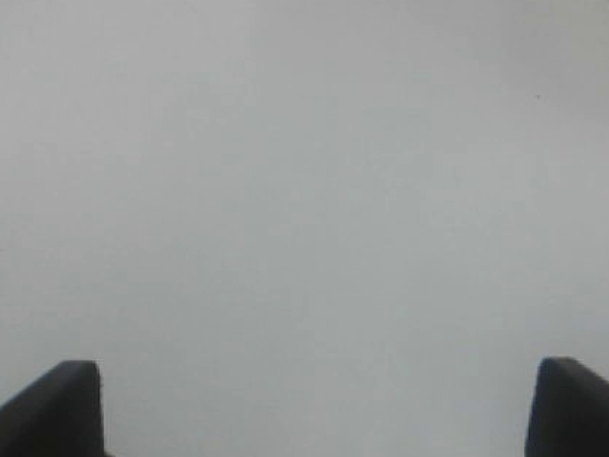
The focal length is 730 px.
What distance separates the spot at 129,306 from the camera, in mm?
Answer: 362
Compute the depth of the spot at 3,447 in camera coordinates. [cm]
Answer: 8.9
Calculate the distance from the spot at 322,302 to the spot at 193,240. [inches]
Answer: 3.0
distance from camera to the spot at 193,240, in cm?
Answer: 38.2
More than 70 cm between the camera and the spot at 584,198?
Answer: nope
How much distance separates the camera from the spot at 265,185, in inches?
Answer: 15.8
